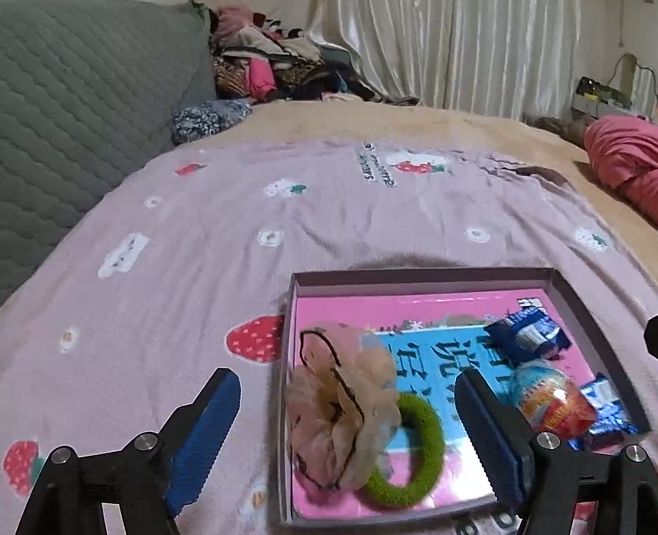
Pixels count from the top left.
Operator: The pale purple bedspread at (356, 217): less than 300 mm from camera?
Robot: no
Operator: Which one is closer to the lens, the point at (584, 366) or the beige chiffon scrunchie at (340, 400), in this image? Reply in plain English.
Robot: The beige chiffon scrunchie at (340, 400).
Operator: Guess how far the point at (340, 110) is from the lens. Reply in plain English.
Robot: Roughly 1199 mm.
